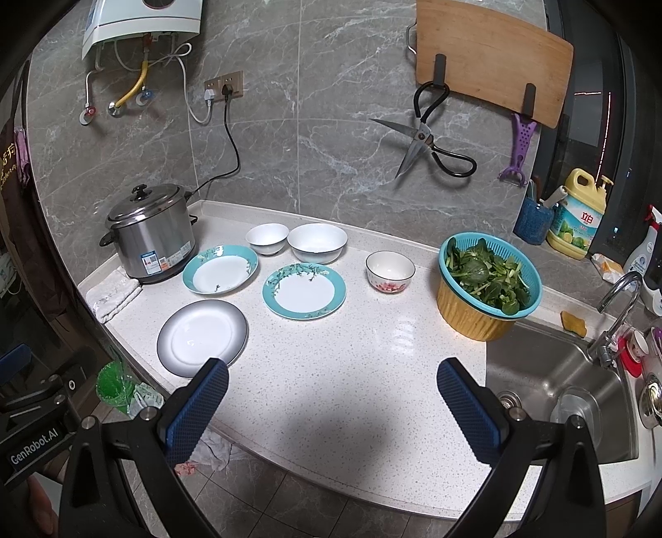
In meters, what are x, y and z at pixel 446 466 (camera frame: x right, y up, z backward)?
(0.175, -0.276, -0.290)

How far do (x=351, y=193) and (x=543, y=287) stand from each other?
0.613 m

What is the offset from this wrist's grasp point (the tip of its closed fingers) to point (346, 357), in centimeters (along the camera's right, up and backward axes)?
(2.6, -9.2, -32.1)

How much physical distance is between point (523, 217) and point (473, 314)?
0.307 m

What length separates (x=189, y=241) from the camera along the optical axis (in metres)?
0.623

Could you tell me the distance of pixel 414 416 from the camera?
0.362 m

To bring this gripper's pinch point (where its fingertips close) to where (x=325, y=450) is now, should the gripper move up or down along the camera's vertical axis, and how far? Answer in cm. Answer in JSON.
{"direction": "down", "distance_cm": 20.5}

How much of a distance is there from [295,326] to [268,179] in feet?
1.553

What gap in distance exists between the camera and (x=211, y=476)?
827mm

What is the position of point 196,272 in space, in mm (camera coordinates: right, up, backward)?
(-360, 38, -610)

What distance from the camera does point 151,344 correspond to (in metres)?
0.437

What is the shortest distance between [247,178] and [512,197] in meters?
0.768

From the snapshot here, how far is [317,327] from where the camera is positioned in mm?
502

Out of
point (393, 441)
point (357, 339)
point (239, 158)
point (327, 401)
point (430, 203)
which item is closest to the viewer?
point (393, 441)

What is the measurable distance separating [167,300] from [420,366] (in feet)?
1.940

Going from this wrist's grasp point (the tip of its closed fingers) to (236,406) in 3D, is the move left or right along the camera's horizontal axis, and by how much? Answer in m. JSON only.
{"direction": "left", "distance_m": 0.158}

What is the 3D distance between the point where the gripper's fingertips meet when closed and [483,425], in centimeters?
8.2

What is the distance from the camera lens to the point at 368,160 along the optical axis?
57.1 cm

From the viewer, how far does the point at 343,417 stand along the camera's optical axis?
36.3 centimetres

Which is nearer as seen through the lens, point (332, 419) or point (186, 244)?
point (332, 419)

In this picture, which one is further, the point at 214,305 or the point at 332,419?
the point at 214,305

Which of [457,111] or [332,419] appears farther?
[457,111]

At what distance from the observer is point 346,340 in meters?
0.481

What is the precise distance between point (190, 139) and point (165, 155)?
12.3 cm

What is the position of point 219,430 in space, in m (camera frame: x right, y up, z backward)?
(-0.177, -0.227, -0.327)

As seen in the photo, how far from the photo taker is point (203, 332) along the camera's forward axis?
18.51 inches

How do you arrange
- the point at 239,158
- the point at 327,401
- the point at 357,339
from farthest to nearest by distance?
the point at 239,158, the point at 357,339, the point at 327,401
